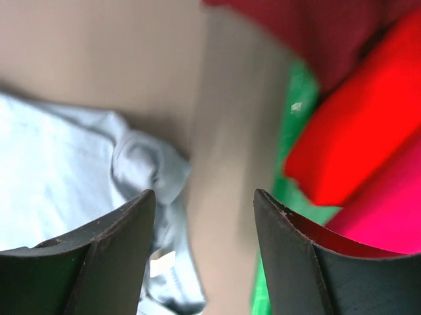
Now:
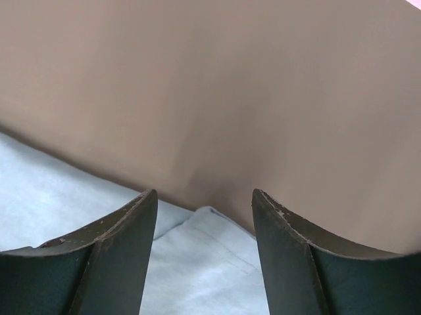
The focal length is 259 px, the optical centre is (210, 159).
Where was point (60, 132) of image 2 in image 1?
out of view
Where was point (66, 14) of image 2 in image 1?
out of view
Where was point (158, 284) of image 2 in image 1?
out of view
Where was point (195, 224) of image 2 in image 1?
out of view
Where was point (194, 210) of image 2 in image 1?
out of view
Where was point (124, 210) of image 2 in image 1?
on the gripper
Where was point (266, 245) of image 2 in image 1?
on the gripper
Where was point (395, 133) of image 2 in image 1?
out of view
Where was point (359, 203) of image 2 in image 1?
out of view
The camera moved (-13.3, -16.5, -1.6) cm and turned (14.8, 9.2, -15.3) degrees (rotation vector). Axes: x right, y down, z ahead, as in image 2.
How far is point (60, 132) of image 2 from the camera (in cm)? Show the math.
Match in image 1: out of view, so can't triangulate
Depth by eye ≈ 17.0 cm
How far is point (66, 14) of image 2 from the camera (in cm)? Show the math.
Match in image 1: out of view, so can't triangulate
Depth by eye ≈ 16.1 cm
